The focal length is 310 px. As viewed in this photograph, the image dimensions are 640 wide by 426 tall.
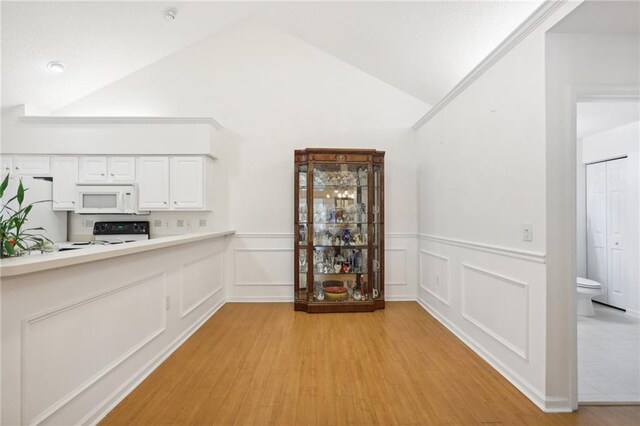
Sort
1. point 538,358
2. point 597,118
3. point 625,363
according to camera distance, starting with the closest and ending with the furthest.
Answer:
point 538,358
point 625,363
point 597,118

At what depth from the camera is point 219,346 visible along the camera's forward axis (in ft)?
9.41

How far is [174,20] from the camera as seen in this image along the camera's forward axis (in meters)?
3.67

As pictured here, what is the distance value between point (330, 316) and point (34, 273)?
2.91 metres

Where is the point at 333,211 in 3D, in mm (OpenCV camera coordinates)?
(178, -20, 4090)

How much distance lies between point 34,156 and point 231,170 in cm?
244

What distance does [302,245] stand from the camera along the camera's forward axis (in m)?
4.06

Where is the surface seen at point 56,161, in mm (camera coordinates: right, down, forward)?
(-3383, -661, 3992)

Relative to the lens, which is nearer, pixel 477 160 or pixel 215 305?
pixel 477 160

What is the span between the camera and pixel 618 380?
228 centimetres

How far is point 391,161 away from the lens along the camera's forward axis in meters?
4.45

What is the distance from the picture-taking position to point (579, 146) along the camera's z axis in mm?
4652

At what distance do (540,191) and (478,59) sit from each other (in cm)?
171

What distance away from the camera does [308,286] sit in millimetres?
3963

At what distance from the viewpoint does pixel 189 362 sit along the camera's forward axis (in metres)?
2.54

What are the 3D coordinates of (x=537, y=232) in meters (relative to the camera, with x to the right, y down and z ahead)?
(1.44, 0.13, 2.05)

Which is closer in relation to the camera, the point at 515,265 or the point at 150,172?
the point at 515,265

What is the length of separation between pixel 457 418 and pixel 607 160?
14.2 feet

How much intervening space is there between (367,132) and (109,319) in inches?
145

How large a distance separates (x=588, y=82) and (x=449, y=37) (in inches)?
52.4

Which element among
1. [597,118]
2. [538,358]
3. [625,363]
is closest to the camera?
[538,358]

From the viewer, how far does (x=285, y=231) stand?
4.41 meters

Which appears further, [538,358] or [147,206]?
[147,206]
